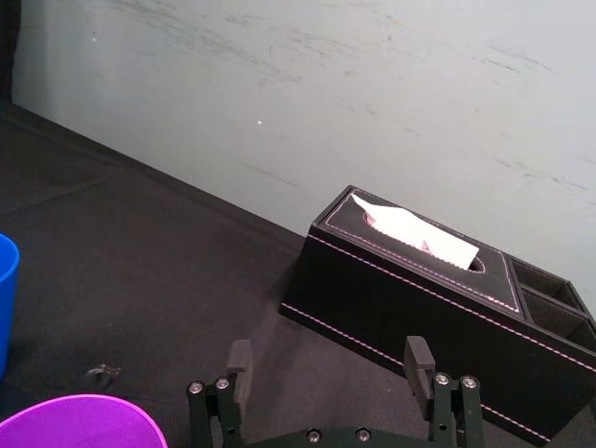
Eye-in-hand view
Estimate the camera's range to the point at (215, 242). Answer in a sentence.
In this image, the depth of the point at (215, 242) is roughly 40 centimetres.
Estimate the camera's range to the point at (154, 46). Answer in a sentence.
In this image, the depth of the point at (154, 46) is roughly 74 centimetres.
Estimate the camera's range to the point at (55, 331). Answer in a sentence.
In this image, the depth of the point at (55, 331) is roughly 25 centimetres.
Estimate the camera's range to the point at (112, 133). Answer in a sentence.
In this image, the depth of the point at (112, 133) is roughly 86 centimetres.
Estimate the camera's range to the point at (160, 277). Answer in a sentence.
In this image, the depth of the point at (160, 277) is roughly 33 centimetres.
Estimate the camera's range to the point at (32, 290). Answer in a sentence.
In this image, the depth of the point at (32, 290) is roughly 28 centimetres.
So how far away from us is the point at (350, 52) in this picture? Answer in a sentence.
The distance between the lens and the point at (350, 52) is 62 centimetres.
